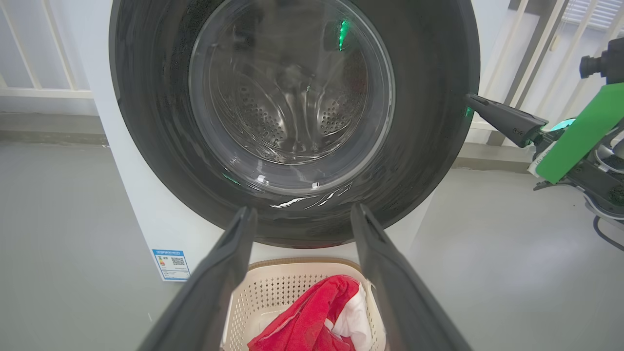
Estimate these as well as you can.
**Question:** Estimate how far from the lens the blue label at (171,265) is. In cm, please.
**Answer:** 54.4 centimeters

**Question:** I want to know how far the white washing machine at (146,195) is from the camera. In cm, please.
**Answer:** 44.1 centimeters

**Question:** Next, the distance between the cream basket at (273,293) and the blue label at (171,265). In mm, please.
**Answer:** 245 millimeters

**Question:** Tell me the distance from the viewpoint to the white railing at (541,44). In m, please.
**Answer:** 1.193 meters

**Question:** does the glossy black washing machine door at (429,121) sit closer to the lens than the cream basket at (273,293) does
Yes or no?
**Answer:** yes

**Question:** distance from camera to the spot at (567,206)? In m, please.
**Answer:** 1.046 meters

